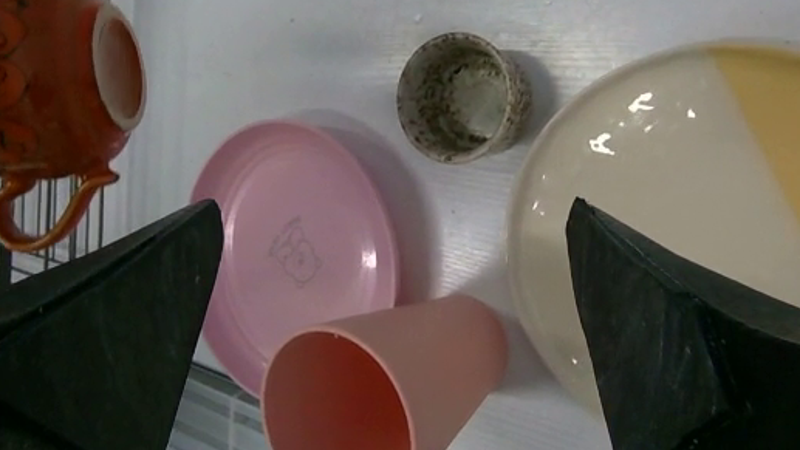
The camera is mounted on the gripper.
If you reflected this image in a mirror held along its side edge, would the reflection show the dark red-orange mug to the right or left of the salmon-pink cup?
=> Right
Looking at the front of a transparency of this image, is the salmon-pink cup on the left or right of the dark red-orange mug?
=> Right
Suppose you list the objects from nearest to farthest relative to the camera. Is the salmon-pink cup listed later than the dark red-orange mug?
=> Yes
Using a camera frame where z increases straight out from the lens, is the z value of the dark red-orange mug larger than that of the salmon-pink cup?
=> No
